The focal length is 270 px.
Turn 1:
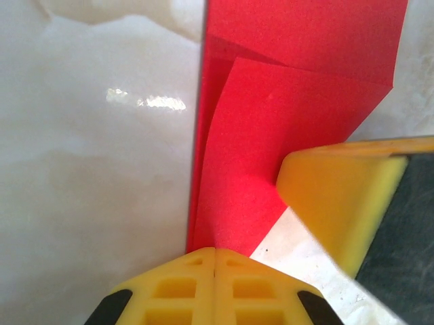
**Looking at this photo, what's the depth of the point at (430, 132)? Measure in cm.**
16.0 cm

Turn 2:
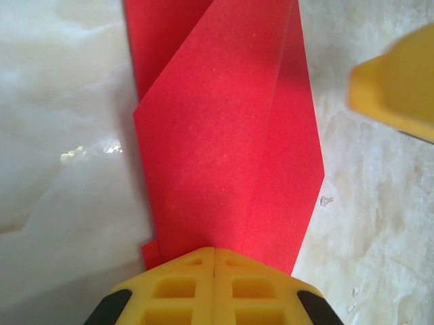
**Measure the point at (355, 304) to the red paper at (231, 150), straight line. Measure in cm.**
15.1 cm

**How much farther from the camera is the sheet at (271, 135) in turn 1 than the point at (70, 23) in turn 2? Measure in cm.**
2.4 cm

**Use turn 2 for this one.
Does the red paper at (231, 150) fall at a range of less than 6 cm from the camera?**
Nope

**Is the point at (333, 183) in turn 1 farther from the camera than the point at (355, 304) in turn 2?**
Nope

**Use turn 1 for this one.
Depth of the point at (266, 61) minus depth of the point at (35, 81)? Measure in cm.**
2.9 cm

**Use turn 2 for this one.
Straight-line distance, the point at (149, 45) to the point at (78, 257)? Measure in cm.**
6.5 cm

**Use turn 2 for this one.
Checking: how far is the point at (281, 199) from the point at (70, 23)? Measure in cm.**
10.0 cm

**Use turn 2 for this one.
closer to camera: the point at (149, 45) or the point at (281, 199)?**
The point at (149, 45)

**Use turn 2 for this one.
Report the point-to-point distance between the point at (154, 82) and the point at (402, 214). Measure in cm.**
24.2 cm

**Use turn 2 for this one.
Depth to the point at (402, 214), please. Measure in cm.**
22.7 cm

